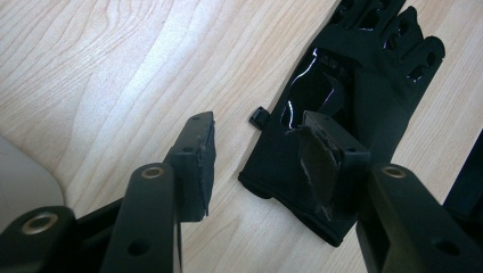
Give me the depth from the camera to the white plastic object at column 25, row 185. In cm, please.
Close to 11 cm.
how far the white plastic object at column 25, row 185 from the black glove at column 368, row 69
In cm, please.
22 cm
